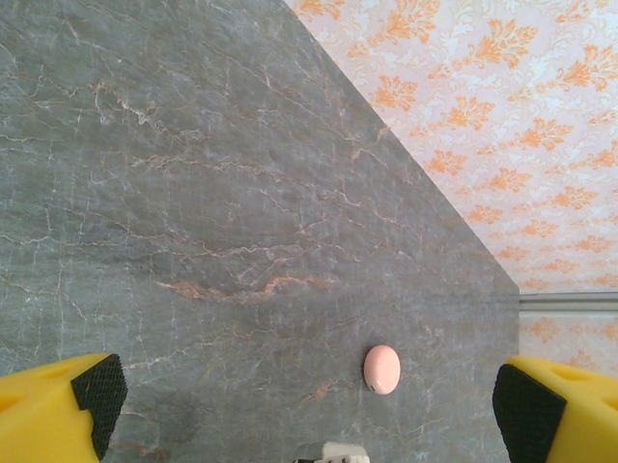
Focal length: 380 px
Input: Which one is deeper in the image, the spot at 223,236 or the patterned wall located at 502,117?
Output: the patterned wall located at 502,117
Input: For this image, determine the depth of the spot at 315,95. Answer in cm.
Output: 40.4 cm
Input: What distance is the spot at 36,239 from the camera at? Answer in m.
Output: 0.209 m
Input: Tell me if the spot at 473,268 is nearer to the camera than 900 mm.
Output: yes
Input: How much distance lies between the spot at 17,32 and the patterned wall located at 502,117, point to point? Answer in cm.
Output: 46.6 cm
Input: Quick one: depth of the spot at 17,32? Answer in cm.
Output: 21.7 cm
